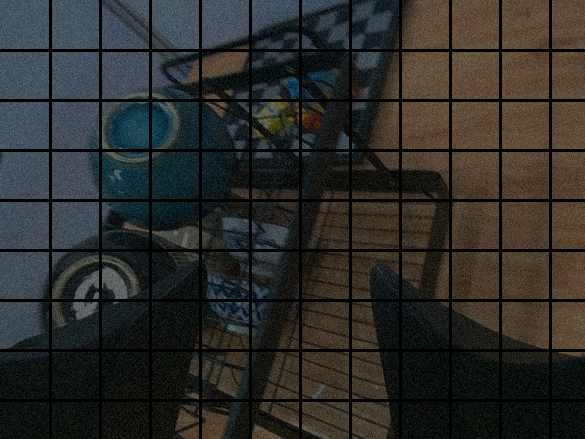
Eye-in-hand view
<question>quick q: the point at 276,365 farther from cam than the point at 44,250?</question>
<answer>nope</answer>
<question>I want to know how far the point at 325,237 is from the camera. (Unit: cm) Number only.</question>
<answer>51.4</answer>
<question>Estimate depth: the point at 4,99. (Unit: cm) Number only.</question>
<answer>72.6</answer>
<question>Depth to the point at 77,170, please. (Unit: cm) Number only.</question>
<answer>82.8</answer>
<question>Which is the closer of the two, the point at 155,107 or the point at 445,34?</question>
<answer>point at 155,107</answer>
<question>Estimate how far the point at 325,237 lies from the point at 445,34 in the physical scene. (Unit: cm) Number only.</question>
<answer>33.0</answer>
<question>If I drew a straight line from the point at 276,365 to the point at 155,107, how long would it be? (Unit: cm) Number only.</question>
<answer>32.9</answer>
